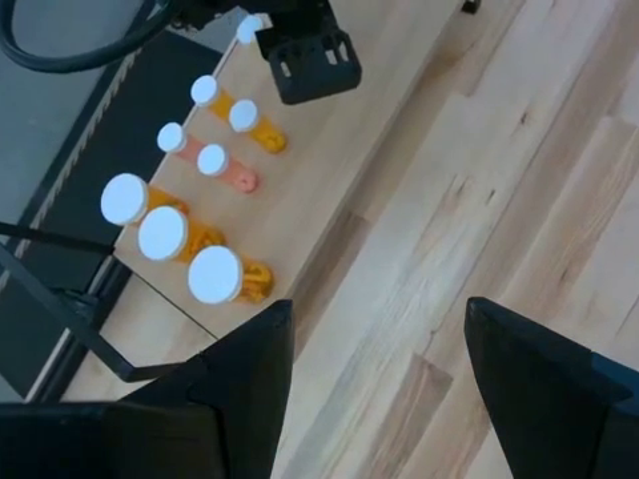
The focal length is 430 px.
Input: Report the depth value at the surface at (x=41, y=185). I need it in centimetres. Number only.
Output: 182
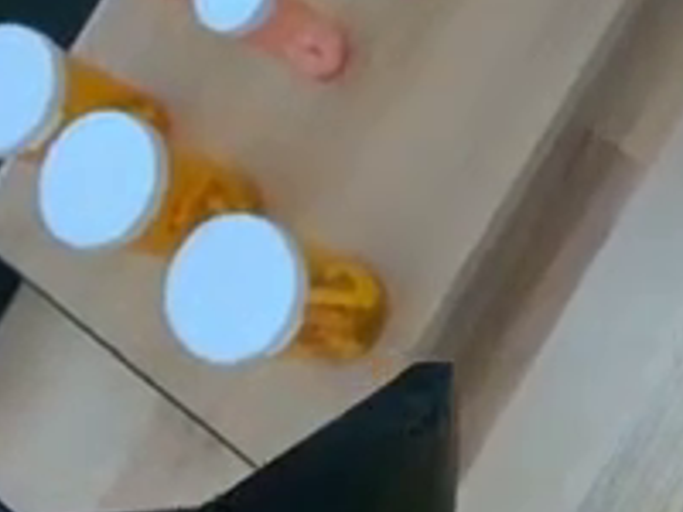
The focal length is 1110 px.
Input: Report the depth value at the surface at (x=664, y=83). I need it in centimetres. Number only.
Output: 41
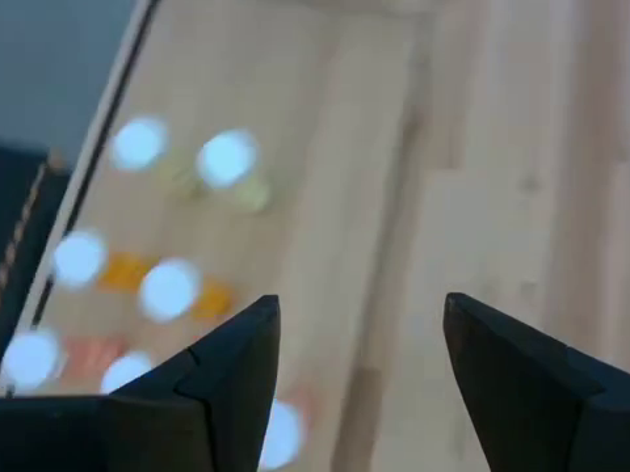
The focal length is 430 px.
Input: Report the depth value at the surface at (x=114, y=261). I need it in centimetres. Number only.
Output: 22
